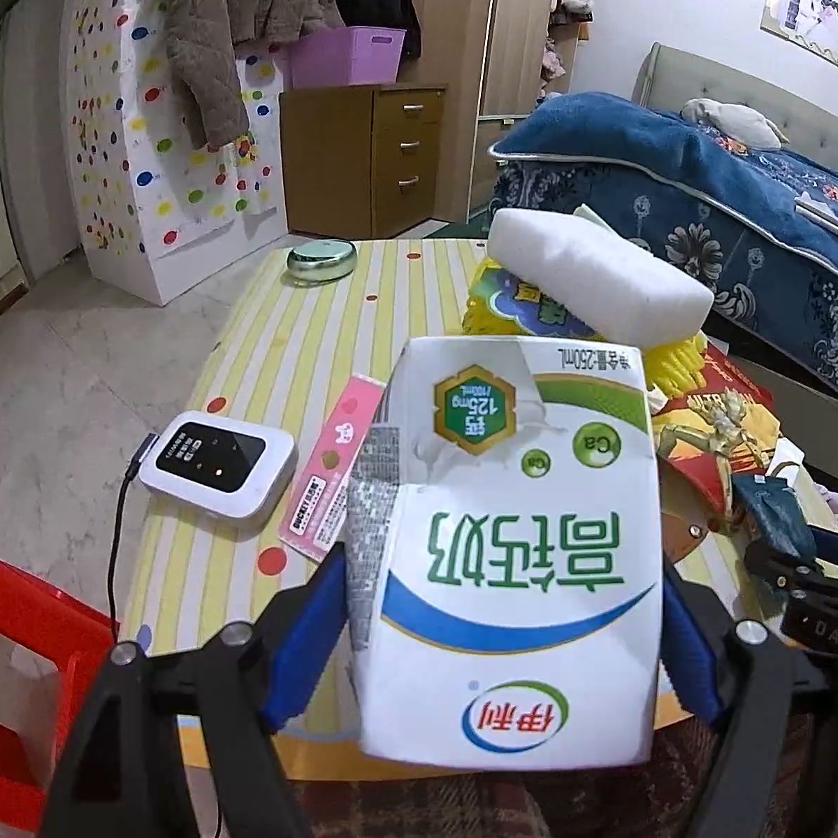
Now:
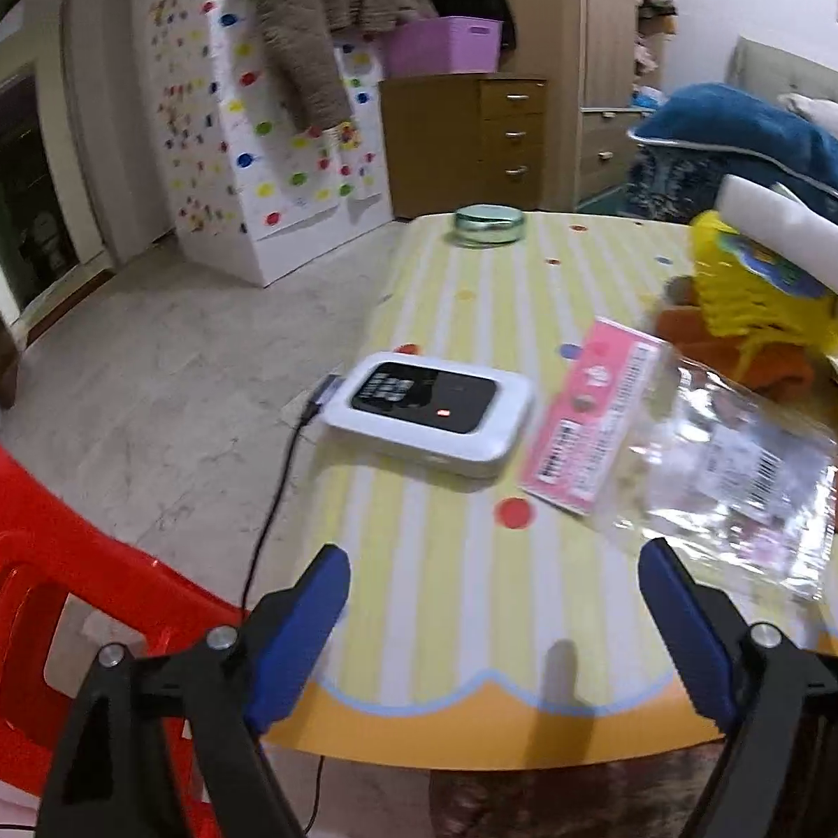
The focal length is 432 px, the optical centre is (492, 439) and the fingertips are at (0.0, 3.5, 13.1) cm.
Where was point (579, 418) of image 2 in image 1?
[325, 474]
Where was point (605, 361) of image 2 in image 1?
[352, 418]
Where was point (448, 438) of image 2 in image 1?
[218, 497]
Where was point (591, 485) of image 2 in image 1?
[328, 536]
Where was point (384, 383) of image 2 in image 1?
[183, 443]
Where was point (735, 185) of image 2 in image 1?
[504, 217]
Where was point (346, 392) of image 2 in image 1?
[156, 452]
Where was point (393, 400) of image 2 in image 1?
[186, 460]
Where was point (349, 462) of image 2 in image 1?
[162, 513]
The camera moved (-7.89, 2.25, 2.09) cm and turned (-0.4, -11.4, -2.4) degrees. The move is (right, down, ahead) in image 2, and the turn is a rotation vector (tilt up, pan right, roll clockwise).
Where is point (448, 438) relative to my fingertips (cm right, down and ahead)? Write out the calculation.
Match in image 1: (218, 497)
Lens distortion: too large to triangulate
Estimated depth ≈ 18.2 cm
Right of the camera = (x − centre x) × depth ÷ focal length = (448 − 492) × 18.2 ÷ 432 = -1.9 cm
Down from the camera = (y − centre y) × depth ÷ focal length = (438 − 439) × 18.2 ÷ 432 = 0.0 cm
From the fingertips = (right, down, depth) − fingertips = (-1.9, 0.0, 18.2) − (0.0, 3.5, 13.1) = (-1.9, -3.5, 5.1) cm
Would the fingertips close on that exact spot? no
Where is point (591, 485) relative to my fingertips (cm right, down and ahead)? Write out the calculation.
Match in image 1: (328, 536)
Lens distortion: small
With the camera's turn undone = (328, 536) rotated by (0.4, 11.4, 2.4) degrees = (417, 523)
Shift in x = 417 − 591 = -174 px
Pixels from centre = 417 − 492 = -75 px
Depth = (focal length × move right − pixels from centre × move ahead) ÷ shift = (432 × (-7.89) − (-75) × 2.09) ÷ (-174) = (-3408.48 − (-156.75)) ÷ (-174) = -3251.73 ÷ (-174) = 18.7 cm
Right of the camera = (x − centre x) × depth ÷ focal length = (591 − 492) × 18.7 ÷ 432 = 4.3 cm
Down from the camera = (y − centre y) × depth ÷ focal length = (485 − 439) × 18.7 ÷ 432 = 2.0 cm
From the fingertips = (right, down, depth) − fingertips = (4.3, 2.0, 18.7) − (0.0, 3.5, 13.1) = (4.3, -1.5, 5.6) cm
Would the fingertips close on that exact spot? no
